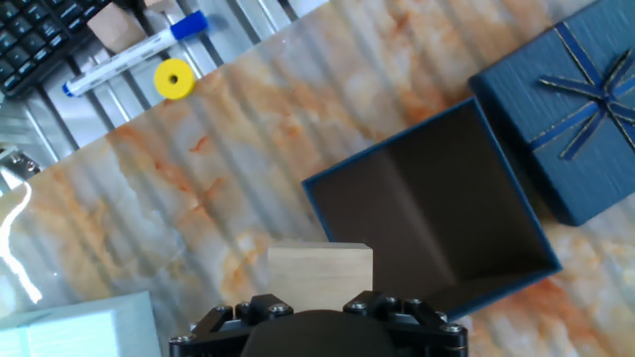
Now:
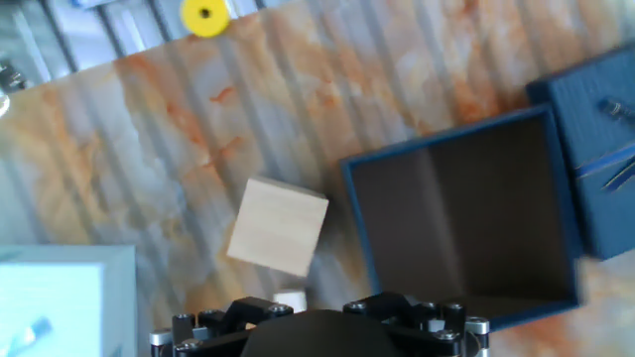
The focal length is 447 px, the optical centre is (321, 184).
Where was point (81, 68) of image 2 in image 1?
[81, 146]
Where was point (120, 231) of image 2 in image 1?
[134, 280]
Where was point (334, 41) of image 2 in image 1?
[287, 79]
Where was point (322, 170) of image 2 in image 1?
[297, 191]
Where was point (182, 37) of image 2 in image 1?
[158, 103]
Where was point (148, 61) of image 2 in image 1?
[134, 129]
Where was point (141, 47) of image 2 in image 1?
[126, 118]
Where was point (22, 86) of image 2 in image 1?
[36, 171]
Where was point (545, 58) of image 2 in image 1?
[481, 53]
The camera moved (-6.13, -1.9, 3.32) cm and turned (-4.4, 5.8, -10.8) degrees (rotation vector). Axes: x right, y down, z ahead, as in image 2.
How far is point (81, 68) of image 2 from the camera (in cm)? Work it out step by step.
In image 1: (81, 146)
Lens distortion: small
Without the rotation = (81, 146) rotated by (4.4, -5.8, 10.8) degrees = (31, 55)
Parallax in x = 31 − 81 = -50 px
Pixels from centre = 31 − 321 = -290 px
Depth = (focal length × move right − pixels from centre × move ahead) ÷ parallax = (447 × (-6.13) − (-290) × 3.32) ÷ (-50) = (-2740.11 − (-962.8)) ÷ (-50) = -1777.31 ÷ (-50) = 35.5 cm
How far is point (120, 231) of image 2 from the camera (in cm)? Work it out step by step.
In image 1: (134, 280)
Lens distortion: small
Without the rotation = (134, 280) rotated by (4.4, -5.8, 10.8) degrees = (69, 206)
Parallax in x = 69 − 120 = -51 px
Pixels from centre = 69 − 321 = -252 px
Depth = (focal length × move right − pixels from centre × move ahead) ÷ parallax = (447 × (-6.13) − (-252) × 3.32) ÷ (-51) = (-2740.11 − (-836.64)) ÷ (-51) = -1903.47 ÷ (-51) = 37.3 cm
